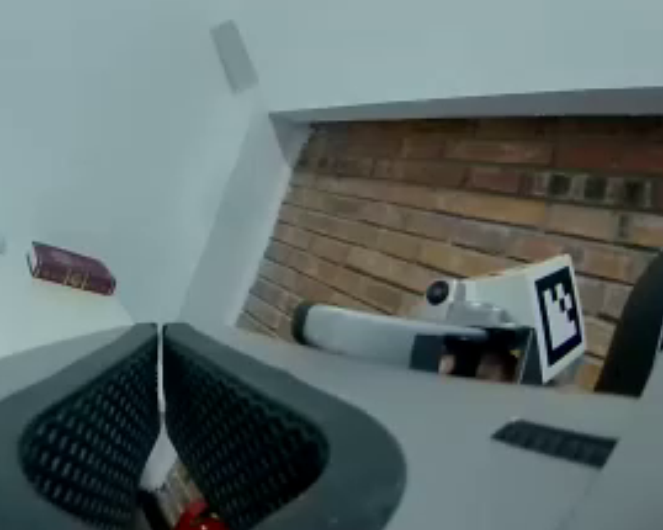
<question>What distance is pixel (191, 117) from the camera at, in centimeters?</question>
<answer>Maybe 101.7 centimeters.</answer>
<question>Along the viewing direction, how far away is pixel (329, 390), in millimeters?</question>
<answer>Approximately 81 millimeters.</answer>
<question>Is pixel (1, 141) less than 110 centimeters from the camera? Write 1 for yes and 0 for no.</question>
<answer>1</answer>
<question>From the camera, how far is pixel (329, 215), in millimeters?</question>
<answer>1037 millimeters.</answer>
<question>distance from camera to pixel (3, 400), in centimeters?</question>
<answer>I'd say 5.4 centimeters.</answer>
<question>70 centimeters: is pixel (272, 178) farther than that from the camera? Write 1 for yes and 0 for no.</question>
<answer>1</answer>
